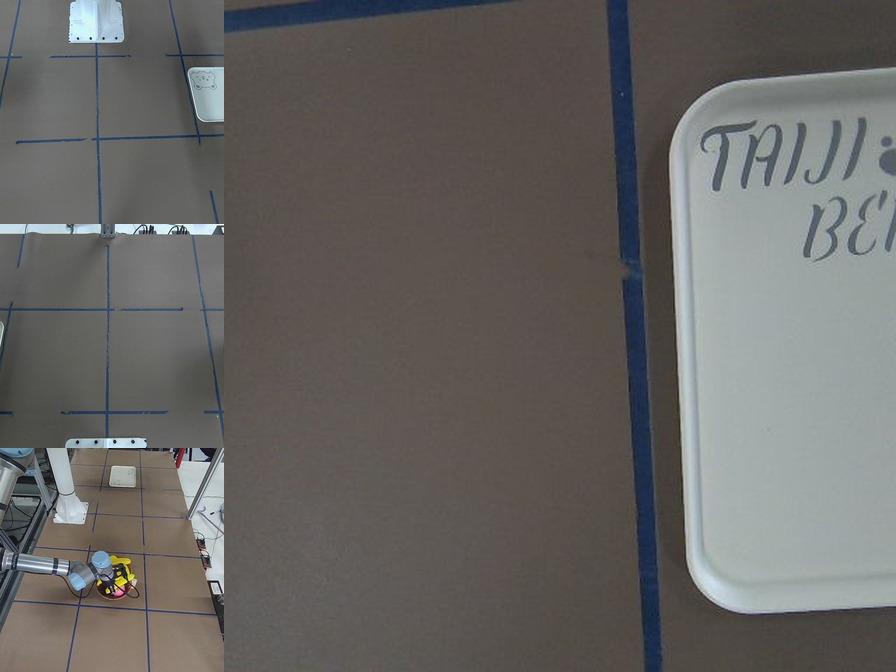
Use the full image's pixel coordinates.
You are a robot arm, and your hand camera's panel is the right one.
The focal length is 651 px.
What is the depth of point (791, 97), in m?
0.307
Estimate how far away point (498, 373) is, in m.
0.339
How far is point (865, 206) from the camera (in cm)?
31.5
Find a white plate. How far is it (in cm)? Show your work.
Pixel: (824, 421)
Opposite edges: (816, 74), (816, 609)
Size in pixels = 609 − 74 = 535 px
Physical size ≈ 27.1 cm
Depth = focal length × physical size ÷ size in pixels = 651 × 27.1 ÷ 535 = 33.0 cm
